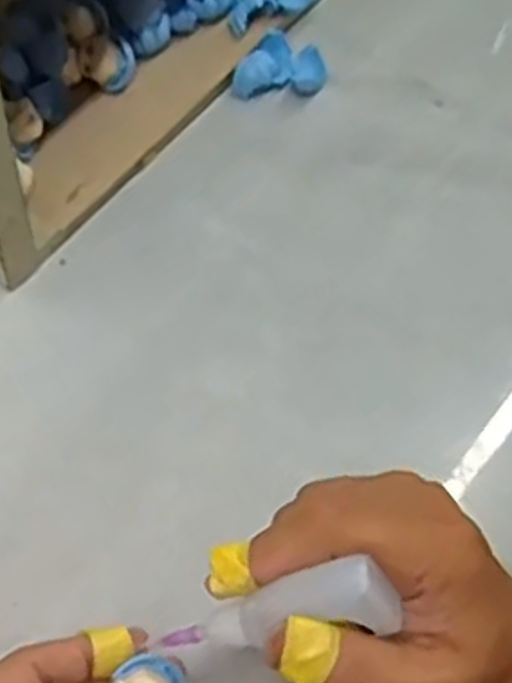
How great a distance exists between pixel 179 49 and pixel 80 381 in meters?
0.204

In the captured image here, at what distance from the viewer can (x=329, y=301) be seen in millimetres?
514

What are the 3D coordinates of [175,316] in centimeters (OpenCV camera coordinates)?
(-4.0, -1.1, 50.7)

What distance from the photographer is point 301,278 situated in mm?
522

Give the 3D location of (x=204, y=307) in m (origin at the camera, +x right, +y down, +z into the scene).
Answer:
(-0.026, -0.016, 0.511)

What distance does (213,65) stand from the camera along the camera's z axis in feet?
1.898

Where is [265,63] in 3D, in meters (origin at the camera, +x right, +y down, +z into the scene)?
(0.005, -0.148, 0.577)

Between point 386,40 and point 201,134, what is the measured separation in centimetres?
12.9

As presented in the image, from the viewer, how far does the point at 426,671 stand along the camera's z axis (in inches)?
12.82

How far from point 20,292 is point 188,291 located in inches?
3.28

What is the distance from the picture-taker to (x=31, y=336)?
49.6cm

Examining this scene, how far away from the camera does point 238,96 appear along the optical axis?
1.880 feet

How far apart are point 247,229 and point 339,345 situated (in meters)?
0.082

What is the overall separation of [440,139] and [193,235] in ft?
0.494

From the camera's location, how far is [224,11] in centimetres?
58.4

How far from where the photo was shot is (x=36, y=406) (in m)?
0.476

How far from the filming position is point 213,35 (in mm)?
584
